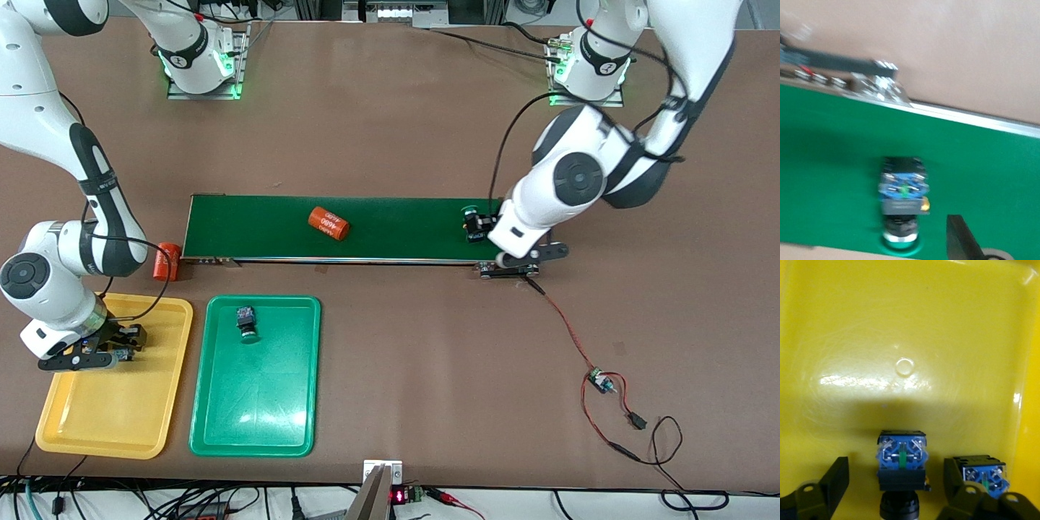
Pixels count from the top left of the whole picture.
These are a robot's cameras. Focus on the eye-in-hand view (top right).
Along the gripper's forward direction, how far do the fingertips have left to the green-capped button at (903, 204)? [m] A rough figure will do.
Roughly 0.08 m.
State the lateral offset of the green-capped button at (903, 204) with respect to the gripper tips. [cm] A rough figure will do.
Something like 3 cm to the right.
